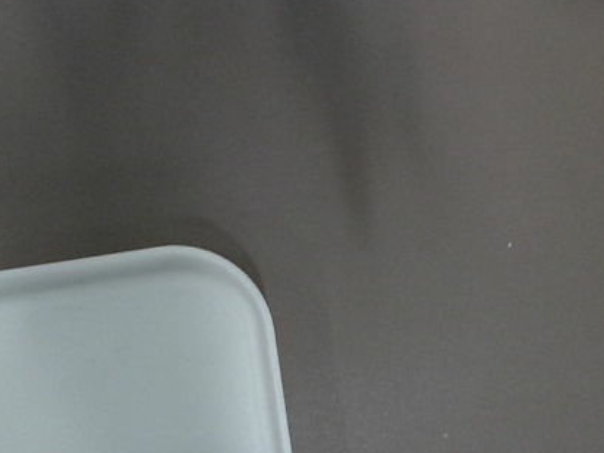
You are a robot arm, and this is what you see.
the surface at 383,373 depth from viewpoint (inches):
10.3
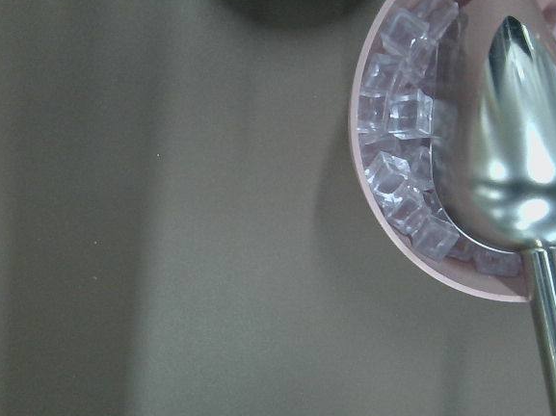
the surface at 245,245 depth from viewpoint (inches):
12.7
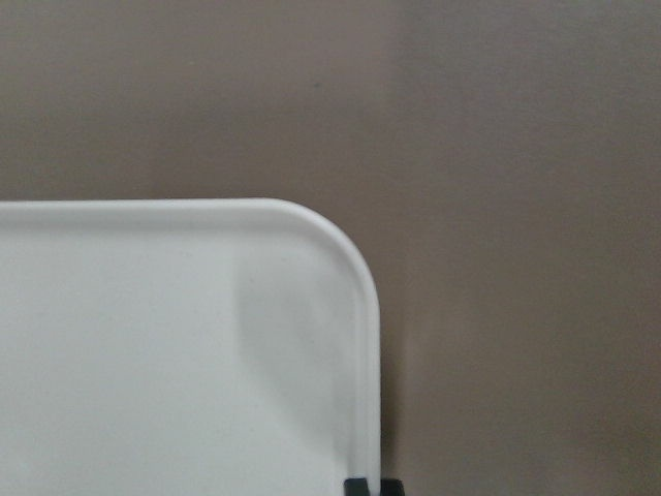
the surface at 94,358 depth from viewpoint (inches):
7.7
